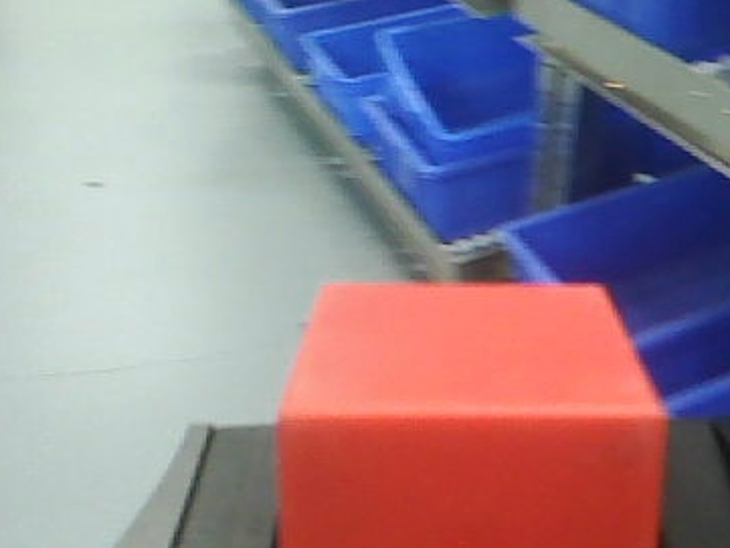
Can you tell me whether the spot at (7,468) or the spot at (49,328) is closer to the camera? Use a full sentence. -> In this photo, of the spot at (7,468) and the spot at (49,328), the one closer to the camera is the spot at (7,468).
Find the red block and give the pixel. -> (472,516)
